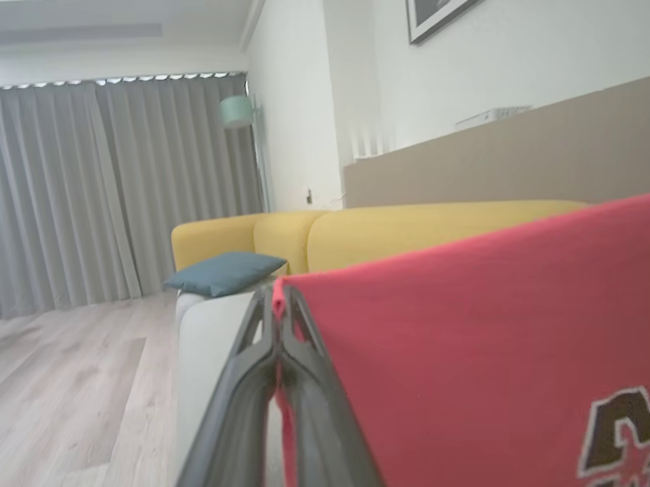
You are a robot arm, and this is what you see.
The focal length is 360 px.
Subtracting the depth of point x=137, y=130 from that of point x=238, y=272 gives -161cm.
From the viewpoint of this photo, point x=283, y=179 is 298cm away.
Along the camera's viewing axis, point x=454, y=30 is 149cm out.
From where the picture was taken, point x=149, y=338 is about 211cm away.
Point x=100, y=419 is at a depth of 123cm.
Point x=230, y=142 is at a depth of 366cm.
